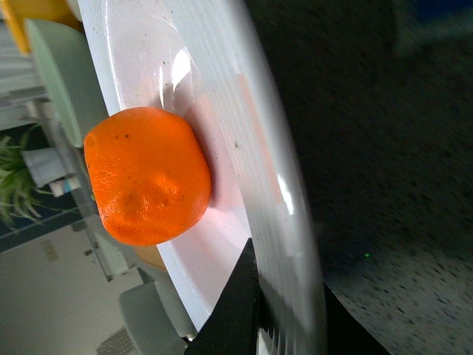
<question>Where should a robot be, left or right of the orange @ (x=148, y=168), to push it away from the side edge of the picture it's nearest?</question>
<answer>Left</answer>
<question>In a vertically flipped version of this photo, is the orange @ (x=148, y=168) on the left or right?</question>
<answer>Left</answer>
